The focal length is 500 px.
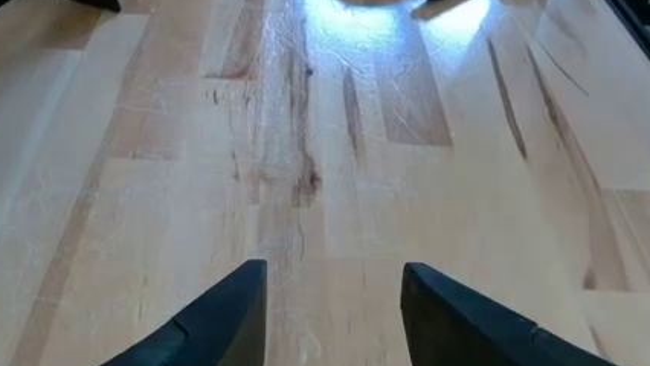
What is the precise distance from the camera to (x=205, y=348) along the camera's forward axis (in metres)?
0.066

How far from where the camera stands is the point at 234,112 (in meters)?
0.330

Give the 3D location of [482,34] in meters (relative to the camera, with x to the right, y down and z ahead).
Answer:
(0.130, -0.124, 0.429)

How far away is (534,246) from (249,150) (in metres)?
0.175

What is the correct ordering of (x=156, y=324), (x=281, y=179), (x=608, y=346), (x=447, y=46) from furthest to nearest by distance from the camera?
(x=447, y=46)
(x=281, y=179)
(x=608, y=346)
(x=156, y=324)

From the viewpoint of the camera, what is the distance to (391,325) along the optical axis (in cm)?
24.3

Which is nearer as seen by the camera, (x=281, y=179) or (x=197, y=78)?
(x=281, y=179)

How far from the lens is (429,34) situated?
421 mm

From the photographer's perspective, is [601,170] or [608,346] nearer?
[608,346]

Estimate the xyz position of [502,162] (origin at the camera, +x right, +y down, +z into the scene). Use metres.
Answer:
(0.113, -0.013, 0.329)

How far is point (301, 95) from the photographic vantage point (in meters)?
0.350

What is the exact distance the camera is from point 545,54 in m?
0.420

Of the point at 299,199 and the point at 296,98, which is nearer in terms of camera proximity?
the point at 299,199

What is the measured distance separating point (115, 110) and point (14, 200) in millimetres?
88

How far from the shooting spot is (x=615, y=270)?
284 mm

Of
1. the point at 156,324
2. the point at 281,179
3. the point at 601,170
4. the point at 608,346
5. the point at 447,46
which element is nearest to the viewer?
the point at 156,324

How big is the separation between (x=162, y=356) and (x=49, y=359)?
7.38 inches

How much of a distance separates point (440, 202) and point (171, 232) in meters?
0.157

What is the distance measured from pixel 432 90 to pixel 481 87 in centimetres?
3.9

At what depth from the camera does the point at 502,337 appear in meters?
0.071

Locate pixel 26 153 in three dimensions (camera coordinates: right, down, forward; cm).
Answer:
(-18.2, -1.8, 28.4)

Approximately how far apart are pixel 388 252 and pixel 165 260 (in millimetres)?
119

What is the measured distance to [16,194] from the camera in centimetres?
26.4
